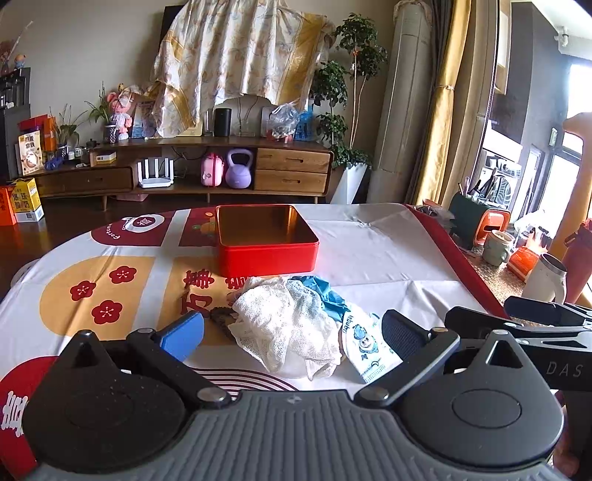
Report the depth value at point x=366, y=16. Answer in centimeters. Maybe 145.2 centimeters.
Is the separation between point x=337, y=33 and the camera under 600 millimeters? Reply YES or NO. NO
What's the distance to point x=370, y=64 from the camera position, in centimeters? Somewhere near 155.5 centimeters.
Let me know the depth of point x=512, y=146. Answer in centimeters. I'd estimate 164.5 centimeters.
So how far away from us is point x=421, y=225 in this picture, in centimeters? Roughly 67.3 centimeters from the viewpoint.
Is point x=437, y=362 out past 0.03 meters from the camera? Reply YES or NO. YES
